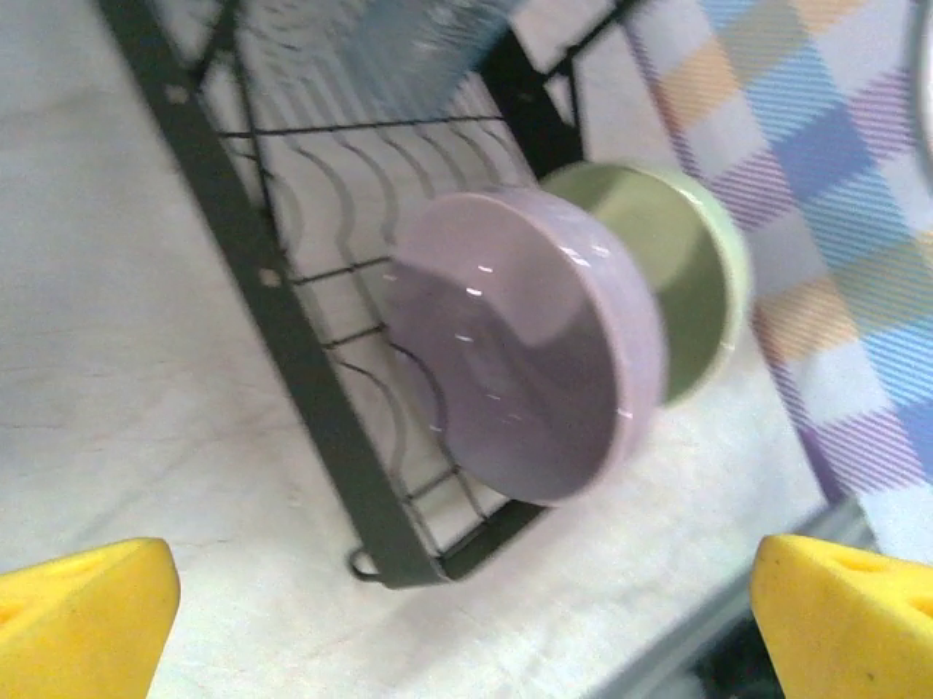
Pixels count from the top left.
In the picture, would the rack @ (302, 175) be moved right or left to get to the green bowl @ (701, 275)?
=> right
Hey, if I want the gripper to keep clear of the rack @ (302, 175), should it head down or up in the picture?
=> down
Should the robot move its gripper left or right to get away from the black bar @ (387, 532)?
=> right
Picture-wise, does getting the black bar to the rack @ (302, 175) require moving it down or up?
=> up
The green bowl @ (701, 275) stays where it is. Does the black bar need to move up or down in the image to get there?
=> up
